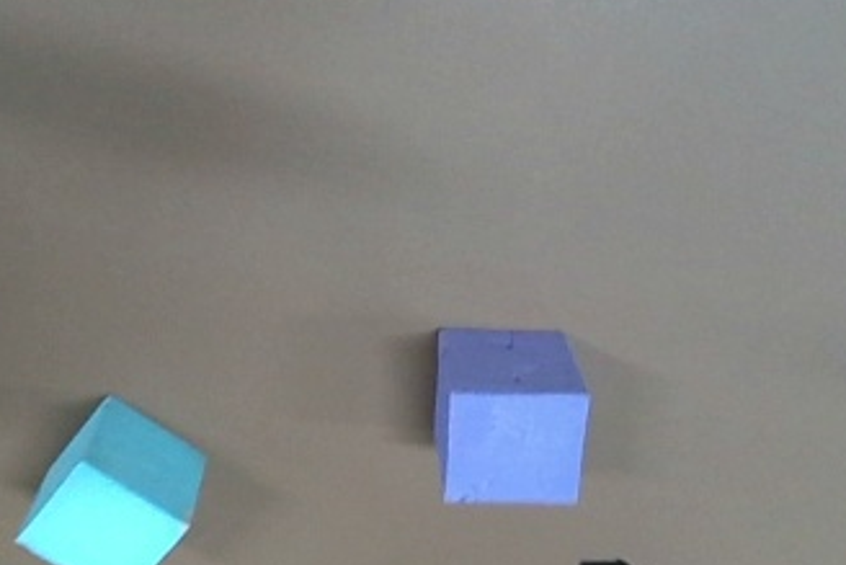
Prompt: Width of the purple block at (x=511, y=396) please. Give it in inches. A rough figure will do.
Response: 3 inches

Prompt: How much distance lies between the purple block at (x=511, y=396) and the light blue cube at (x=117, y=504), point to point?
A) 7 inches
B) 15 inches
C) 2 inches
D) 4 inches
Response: A)

